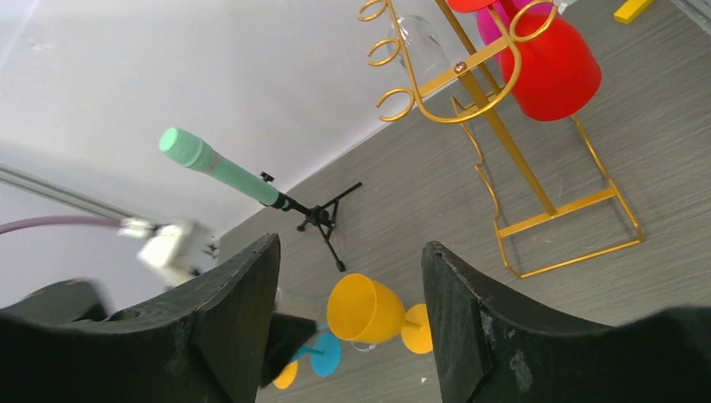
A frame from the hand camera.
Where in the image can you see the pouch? I can't find the pouch in this picture.
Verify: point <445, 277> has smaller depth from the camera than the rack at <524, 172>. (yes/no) yes
